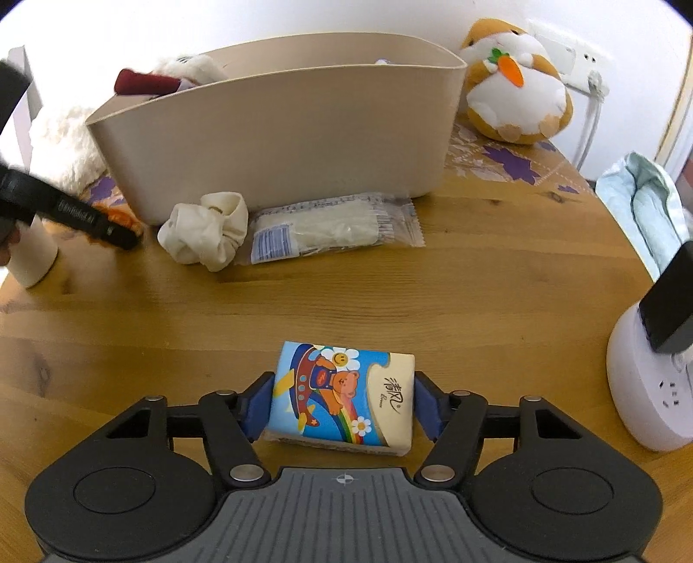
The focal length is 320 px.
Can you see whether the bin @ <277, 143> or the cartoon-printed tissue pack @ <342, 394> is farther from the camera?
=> the bin
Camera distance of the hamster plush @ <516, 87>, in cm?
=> 26.2 centimetres
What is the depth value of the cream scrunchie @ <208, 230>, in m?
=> 0.180 metres
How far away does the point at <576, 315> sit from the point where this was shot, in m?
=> 0.190 metres
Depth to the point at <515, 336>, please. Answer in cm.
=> 18.3 centimetres
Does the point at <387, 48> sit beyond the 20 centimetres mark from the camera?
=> yes
